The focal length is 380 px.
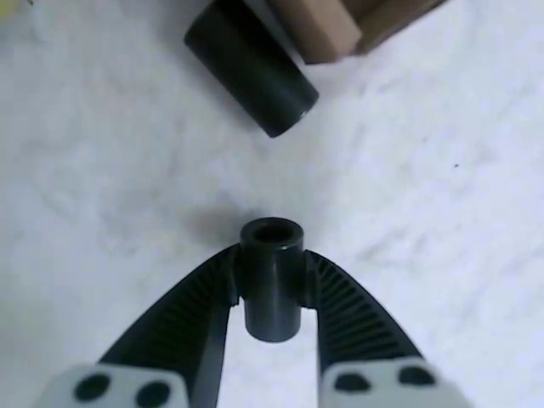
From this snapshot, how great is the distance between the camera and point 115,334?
0.13 meters

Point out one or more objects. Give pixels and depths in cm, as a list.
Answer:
- held sleeve (272,280): 10.7 cm

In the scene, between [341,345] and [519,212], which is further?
[519,212]

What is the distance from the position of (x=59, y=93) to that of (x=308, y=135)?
2.80 inches

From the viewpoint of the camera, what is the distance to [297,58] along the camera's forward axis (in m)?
0.11

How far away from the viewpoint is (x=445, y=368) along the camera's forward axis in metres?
0.15

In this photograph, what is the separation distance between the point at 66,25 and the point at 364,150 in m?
0.09

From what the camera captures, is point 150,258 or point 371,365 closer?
point 371,365

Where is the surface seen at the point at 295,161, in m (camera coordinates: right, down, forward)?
(0.009, -0.011, 0.119)

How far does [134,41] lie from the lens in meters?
0.10

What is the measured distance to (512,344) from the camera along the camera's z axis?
0.15 metres

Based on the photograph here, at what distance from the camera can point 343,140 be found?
4.64 inches

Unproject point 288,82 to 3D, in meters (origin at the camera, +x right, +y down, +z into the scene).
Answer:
(0.005, -0.029, 0.097)

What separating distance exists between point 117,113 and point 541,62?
0.413 ft

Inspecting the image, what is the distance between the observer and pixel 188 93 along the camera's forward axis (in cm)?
11.0

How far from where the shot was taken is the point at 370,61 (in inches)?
4.38
